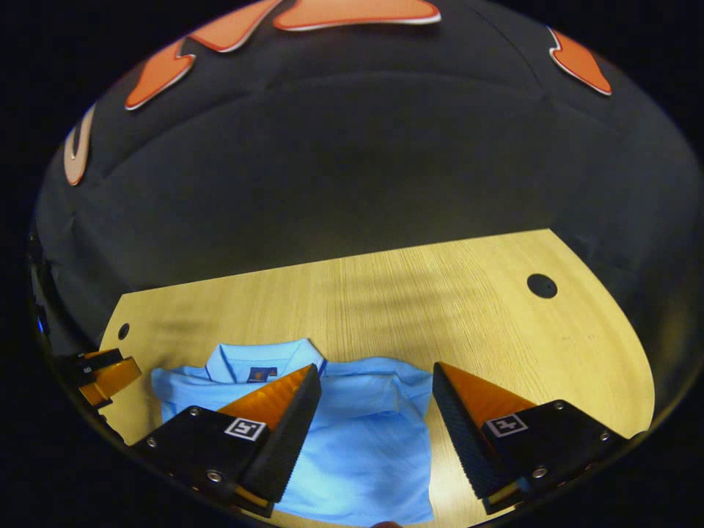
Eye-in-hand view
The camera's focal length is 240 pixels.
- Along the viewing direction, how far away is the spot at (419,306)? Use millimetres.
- about 265 mm
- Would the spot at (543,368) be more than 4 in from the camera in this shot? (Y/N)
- Y
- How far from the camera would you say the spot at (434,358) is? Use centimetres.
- about 21.1 cm
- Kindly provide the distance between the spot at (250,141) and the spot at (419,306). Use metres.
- about 0.286 m
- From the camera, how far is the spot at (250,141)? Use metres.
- about 0.200 m
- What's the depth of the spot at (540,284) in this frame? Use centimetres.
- about 24.7 cm
